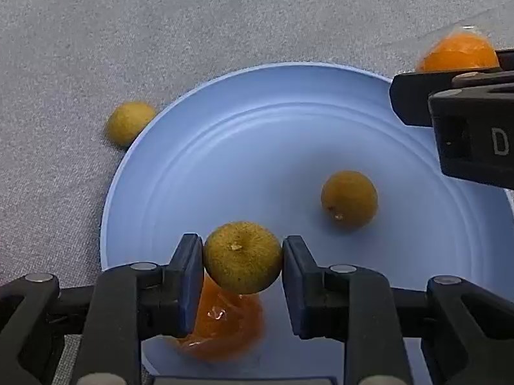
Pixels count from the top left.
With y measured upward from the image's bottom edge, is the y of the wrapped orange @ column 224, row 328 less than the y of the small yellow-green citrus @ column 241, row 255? yes
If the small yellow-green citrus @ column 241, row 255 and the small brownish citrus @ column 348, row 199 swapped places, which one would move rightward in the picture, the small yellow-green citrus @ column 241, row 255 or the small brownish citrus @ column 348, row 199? the small yellow-green citrus
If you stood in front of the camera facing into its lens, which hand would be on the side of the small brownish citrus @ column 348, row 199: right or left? left
